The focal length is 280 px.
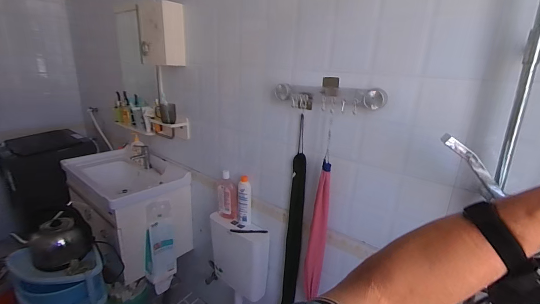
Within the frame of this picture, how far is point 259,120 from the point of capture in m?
1.23

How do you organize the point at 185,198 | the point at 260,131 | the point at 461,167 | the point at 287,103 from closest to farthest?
1. the point at 461,167
2. the point at 287,103
3. the point at 260,131
4. the point at 185,198

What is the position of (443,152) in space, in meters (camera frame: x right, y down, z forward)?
(0.492, 0.001, 0.788)

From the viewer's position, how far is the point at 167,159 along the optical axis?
68.81 inches

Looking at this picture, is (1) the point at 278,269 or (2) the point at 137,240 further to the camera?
(2) the point at 137,240

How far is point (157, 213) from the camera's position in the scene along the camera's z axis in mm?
1549

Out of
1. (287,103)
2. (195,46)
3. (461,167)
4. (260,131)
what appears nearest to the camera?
(461,167)

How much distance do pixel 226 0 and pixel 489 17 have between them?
964mm

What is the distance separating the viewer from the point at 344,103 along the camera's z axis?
0.91 m

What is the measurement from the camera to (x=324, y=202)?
1026 mm

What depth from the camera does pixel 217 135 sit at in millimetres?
1434

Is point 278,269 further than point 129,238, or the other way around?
point 129,238

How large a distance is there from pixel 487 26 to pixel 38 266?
186.1 cm

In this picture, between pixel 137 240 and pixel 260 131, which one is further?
pixel 137 240

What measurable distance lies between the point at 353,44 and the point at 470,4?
30.4 cm

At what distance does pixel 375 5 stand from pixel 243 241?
3.663 ft

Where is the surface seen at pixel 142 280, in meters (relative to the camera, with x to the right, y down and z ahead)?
(-0.740, 0.742, 1.607)

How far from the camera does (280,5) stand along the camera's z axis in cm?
104.0

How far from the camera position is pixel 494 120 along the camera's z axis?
0.69m

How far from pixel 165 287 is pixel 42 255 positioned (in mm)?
640

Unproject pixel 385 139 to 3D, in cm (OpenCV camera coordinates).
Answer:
(37.1, -4.1, 88.7)

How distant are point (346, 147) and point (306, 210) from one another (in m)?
0.34

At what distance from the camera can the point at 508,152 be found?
648 mm
